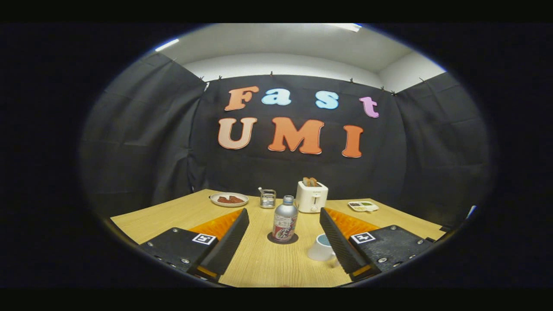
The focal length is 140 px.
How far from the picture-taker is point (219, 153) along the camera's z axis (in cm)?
103.3

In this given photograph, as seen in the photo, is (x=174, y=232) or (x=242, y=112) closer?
(x=174, y=232)

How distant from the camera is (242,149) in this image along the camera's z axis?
100.5cm

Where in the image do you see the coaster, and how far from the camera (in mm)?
(283,242), 377 mm

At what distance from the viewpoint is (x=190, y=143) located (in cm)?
101.9

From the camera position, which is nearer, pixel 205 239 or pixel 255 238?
pixel 205 239

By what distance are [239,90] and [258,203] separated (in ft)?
3.278

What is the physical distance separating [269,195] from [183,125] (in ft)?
3.080

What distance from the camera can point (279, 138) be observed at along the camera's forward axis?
96.8 cm

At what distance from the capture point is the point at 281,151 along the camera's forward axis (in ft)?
3.173

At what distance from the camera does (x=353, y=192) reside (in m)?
0.891

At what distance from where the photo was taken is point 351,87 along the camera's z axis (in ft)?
2.920

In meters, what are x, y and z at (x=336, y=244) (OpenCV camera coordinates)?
(0.046, 0.078, 0.089)

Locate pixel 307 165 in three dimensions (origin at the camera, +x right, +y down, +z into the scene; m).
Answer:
(0.187, 0.034, 0.943)

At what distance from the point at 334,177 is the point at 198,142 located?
1.090 metres

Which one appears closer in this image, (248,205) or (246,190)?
(248,205)

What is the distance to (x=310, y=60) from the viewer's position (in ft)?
3.955

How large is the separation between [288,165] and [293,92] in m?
0.635
